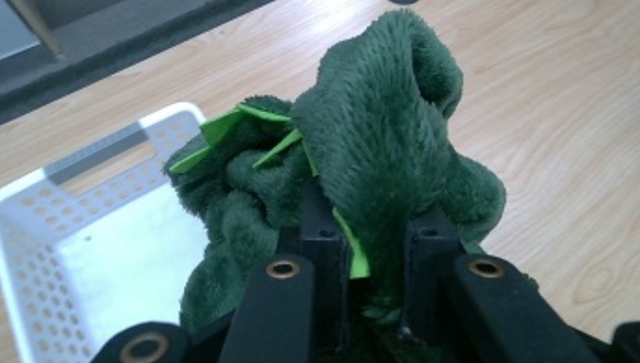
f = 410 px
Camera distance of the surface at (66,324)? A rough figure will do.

~12 in.

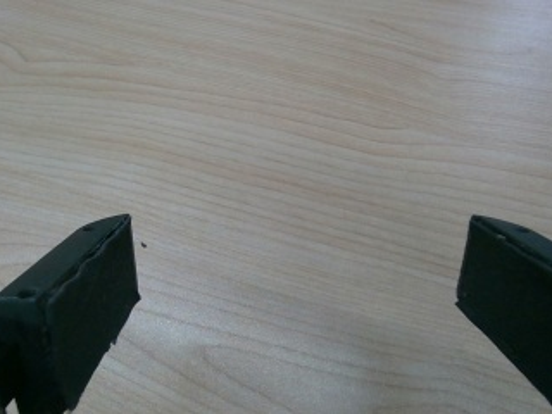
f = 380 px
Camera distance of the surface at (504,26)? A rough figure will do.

~9 in.

